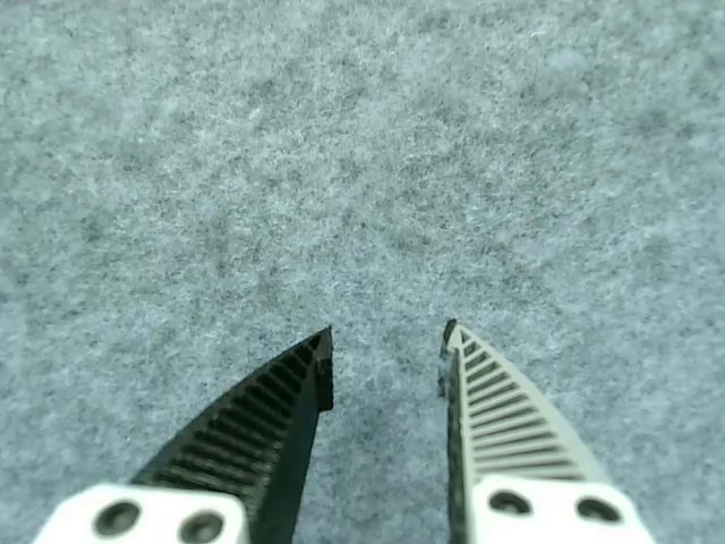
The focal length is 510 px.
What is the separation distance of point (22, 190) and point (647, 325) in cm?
17.2

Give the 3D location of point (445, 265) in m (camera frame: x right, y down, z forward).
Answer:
(0.022, -0.002, 0.136)

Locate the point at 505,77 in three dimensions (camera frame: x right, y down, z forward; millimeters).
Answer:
(38, -52, 138)

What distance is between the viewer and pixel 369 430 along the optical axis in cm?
13.4

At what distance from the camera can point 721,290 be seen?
0.437ft

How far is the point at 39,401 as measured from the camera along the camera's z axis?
0.137 metres

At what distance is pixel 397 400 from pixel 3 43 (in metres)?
0.149

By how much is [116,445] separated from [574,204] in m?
0.137

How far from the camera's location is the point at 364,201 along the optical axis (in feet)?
0.452

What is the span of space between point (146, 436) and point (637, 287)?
134 mm

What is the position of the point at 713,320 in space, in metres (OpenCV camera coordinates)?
(0.091, 0.013, 0.133)

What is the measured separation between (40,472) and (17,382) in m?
0.024

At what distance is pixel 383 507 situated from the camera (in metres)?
0.133

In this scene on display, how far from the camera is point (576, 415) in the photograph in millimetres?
133

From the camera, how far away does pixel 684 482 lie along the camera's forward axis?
5.14 inches

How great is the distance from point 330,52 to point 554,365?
0.338 feet

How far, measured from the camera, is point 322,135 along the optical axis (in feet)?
0.457

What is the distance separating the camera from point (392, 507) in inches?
5.22
